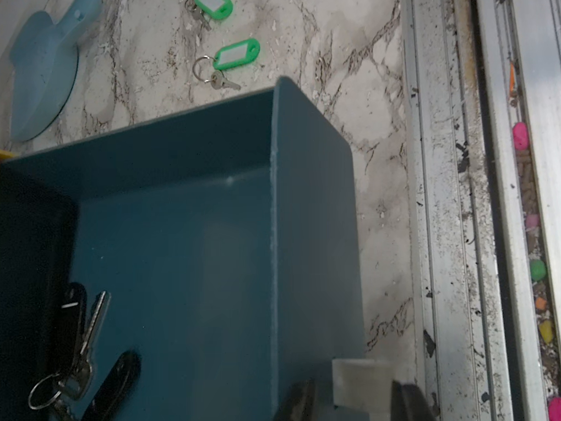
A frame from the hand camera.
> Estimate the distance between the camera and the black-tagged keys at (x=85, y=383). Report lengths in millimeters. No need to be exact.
229 mm, roughly.
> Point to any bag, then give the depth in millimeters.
I don't see any bag in this image.
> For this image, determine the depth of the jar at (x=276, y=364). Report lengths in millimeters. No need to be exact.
This image doesn't seem to have a jar in it.
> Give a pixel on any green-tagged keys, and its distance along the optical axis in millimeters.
(x=236, y=53), 319 mm
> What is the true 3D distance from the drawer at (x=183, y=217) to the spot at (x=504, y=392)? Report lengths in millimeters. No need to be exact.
198 mm or so.
